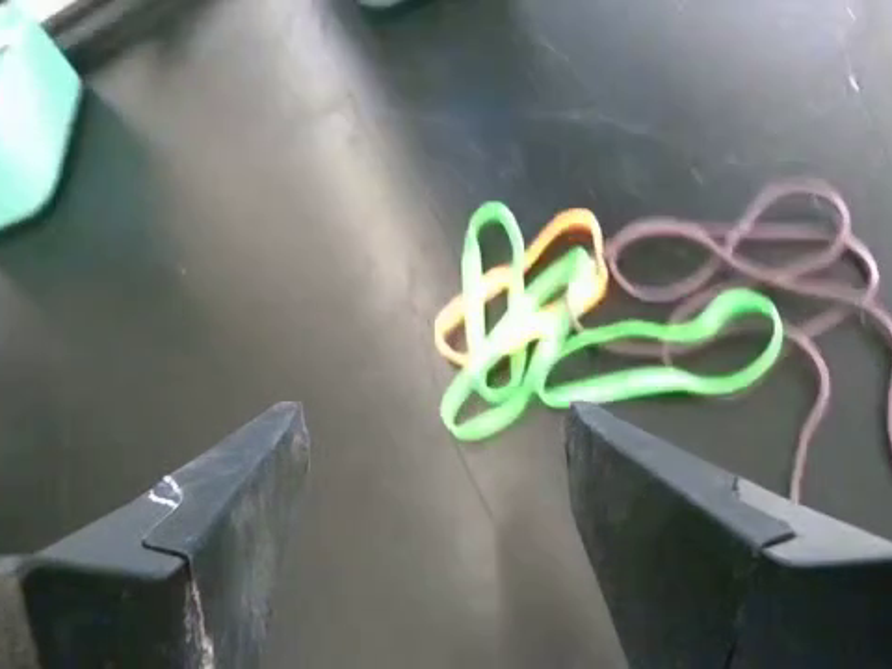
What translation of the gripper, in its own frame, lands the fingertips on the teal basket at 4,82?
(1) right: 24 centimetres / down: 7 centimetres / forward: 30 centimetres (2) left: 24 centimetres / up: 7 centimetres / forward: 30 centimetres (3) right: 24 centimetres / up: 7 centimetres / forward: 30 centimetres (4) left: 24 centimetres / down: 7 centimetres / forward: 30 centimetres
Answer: 2
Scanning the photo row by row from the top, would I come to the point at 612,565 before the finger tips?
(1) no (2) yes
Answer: 1
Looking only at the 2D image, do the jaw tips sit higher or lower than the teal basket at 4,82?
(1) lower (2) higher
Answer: 1
